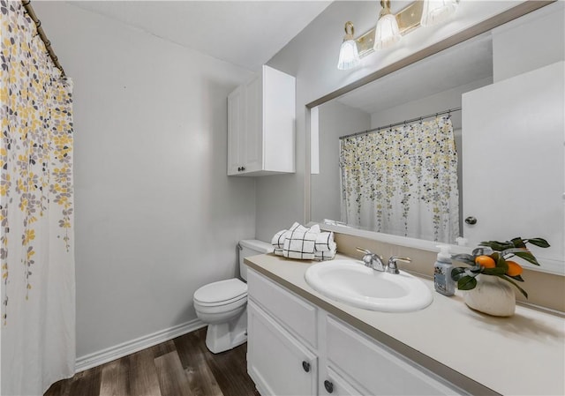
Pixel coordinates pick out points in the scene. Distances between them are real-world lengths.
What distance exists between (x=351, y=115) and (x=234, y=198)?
4.23 feet

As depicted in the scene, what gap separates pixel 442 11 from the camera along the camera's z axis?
968 mm

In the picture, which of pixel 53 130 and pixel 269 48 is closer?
pixel 53 130

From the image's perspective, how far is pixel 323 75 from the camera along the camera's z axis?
156 cm

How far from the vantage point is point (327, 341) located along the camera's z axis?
838 mm

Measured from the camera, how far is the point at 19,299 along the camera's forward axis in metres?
0.89

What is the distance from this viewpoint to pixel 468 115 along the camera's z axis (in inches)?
36.2

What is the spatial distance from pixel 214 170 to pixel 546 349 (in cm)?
207

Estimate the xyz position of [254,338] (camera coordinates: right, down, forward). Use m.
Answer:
(-0.16, 0.79, 1.28)

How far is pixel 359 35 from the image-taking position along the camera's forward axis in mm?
1328

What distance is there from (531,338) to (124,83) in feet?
8.03

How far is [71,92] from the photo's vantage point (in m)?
1.45

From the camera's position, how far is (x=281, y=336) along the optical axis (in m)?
1.05

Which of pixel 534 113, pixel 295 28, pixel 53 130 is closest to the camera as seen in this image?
pixel 534 113

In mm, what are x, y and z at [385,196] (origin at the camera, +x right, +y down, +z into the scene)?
(551, -9, 1217)

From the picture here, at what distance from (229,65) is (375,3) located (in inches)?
54.4

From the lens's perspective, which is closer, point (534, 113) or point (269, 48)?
point (534, 113)

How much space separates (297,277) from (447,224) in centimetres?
70

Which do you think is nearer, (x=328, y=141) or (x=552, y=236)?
(x=552, y=236)

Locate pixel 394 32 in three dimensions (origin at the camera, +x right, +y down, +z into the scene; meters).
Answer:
(0.55, -0.82, 1.12)

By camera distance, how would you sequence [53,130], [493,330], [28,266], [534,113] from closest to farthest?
1. [493,330]
2. [534,113]
3. [28,266]
4. [53,130]

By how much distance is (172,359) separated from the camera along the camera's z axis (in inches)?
63.3

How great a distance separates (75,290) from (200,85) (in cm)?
178
